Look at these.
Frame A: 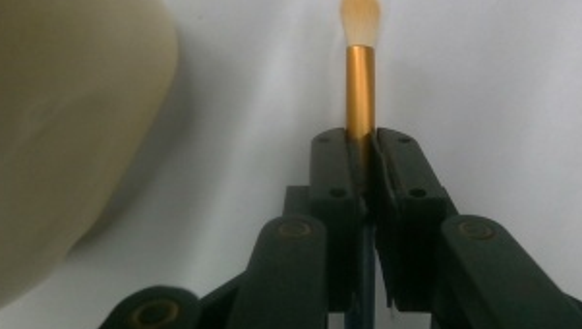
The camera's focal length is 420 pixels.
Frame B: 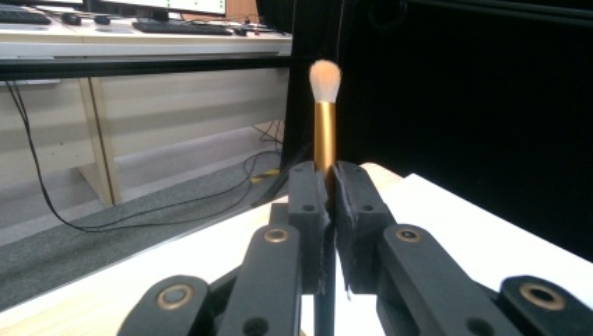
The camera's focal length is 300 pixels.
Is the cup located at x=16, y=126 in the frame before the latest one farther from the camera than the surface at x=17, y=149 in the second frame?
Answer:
Nope
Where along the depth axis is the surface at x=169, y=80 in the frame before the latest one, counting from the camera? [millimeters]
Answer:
115 millimetres
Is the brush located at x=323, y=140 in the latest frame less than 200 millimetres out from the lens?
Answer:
Yep
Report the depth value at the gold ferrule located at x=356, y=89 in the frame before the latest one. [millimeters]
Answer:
102 millimetres
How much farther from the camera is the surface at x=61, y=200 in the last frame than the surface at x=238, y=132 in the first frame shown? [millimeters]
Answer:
1236 millimetres
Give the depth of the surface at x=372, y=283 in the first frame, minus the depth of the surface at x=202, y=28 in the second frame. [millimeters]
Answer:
-1381 millimetres
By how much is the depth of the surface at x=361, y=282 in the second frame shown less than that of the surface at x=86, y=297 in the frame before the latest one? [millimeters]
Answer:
36 millimetres
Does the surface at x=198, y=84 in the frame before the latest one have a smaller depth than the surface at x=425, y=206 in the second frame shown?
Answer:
Yep
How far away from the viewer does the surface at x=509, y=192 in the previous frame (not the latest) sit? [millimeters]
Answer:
119 millimetres
